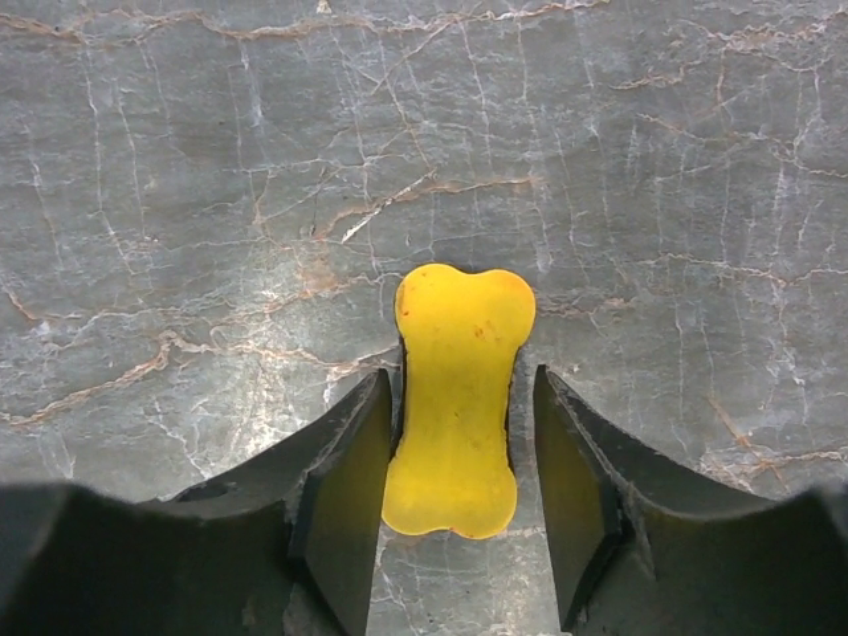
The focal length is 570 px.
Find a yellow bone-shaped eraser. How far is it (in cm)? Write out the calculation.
Location: (461, 312)
Edges: (451, 530), (467, 274)
Size in pixels = √((467 - 451)² + (530 - 274)²) = 256 px
Actual size ≈ 6.9 cm
Depth = focal length · actual size / size in pixels = 570 · 6.9 / 256 = 15.4 cm
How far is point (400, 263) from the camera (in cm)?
16.6
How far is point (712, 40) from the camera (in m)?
0.17
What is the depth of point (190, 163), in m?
0.16
